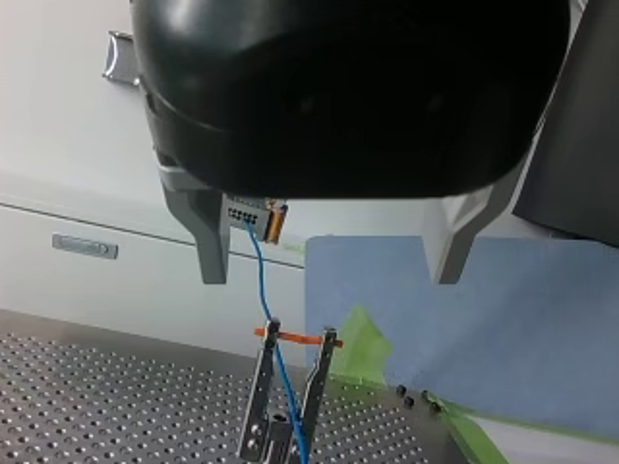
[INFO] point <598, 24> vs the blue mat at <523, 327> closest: The blue mat at <523, 327>
